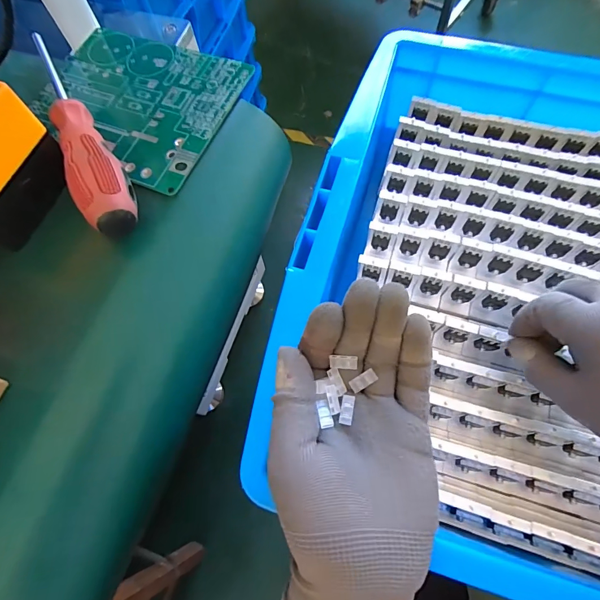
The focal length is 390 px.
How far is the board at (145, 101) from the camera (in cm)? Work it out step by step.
Edges: (68, 57), (207, 148)
True size across the view ≈ 12.0 cm
Size in pixels = √((207 − 68)² + (148 − 57)²) = 166 px
Depth = focal length × true size / size in pixels = 390 × 12.0 / 166 = 28.2 cm
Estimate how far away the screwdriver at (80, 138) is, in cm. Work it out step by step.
Edges: (31, 33), (125, 233)
True size across the view ≈ 14.1 cm
Size in pixels = √((125 − 31)² + (233 − 33)²) = 221 px
Depth = focal length × true size / size in pixels = 390 × 14.1 / 221 = 24.9 cm
